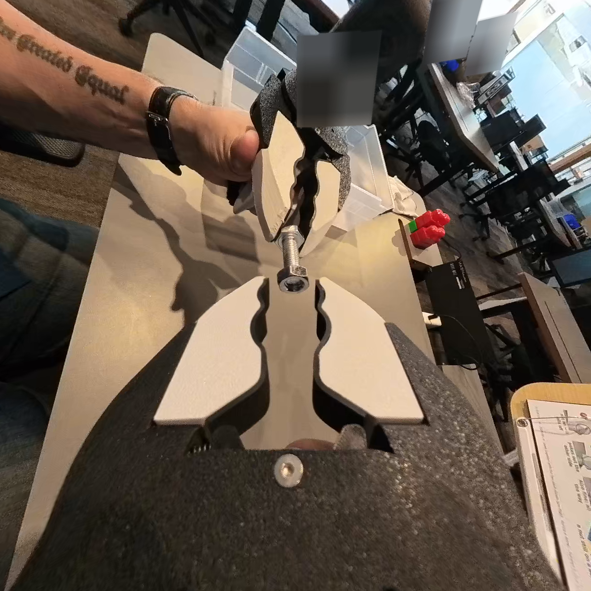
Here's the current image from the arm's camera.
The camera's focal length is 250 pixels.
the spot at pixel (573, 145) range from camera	460.8 centimetres
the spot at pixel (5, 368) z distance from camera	34.8 centimetres
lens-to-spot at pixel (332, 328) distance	9.1 centimetres
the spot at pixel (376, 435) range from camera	6.4 centimetres
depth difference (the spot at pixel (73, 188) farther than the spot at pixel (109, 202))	70.2 centimetres
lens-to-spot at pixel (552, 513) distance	31.3 centimetres
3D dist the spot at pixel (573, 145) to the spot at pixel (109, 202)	740.8 centimetres
